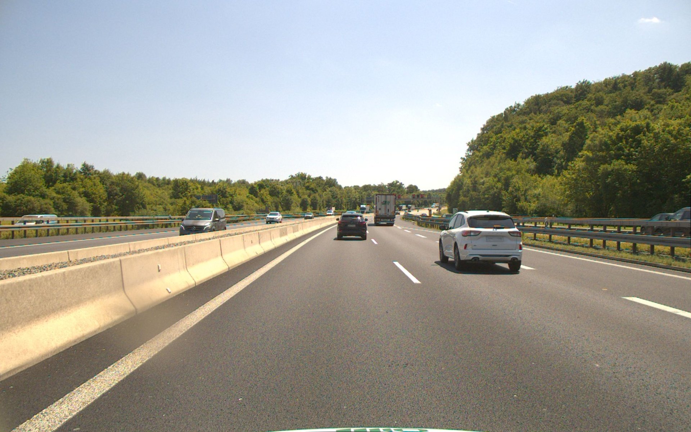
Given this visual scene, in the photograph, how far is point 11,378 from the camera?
5.25 m

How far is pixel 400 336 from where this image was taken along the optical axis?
7.38m

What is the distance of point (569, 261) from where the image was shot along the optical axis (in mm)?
19988

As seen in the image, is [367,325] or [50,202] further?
[50,202]

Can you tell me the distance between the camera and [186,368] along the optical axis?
18.8 ft

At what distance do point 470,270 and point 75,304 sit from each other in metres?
10.4

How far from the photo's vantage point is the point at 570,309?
9670 mm

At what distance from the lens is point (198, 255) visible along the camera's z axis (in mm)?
13136

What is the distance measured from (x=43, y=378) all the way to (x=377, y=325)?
13.5ft

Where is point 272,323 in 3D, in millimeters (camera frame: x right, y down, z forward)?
(-1105, 1477, 8158)

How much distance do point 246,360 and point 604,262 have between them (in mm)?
17127

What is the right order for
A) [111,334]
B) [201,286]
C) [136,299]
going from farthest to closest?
[201,286]
[136,299]
[111,334]

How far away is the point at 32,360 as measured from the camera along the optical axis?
18.7 ft

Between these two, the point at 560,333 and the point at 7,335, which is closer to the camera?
the point at 7,335

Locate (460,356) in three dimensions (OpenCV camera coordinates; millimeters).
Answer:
(1161, 1455, 6178)

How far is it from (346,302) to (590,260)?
13722mm

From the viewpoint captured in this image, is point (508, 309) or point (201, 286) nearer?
point (508, 309)

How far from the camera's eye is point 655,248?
2227cm

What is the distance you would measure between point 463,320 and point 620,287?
6.06 meters

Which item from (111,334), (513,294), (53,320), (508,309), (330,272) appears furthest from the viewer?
(330,272)

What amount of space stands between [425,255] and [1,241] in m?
22.2

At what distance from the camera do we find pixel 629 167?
2759 inches

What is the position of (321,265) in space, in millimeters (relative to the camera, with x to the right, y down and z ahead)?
(-880, 1508, 17453)
